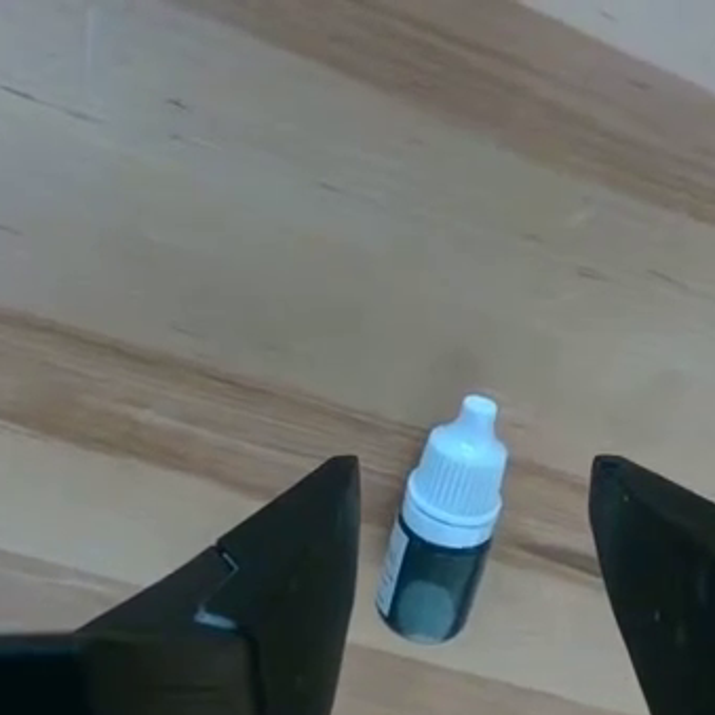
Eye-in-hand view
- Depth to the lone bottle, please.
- 4.9 inches
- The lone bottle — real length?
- 2.0 inches
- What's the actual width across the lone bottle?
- 0.7 inches
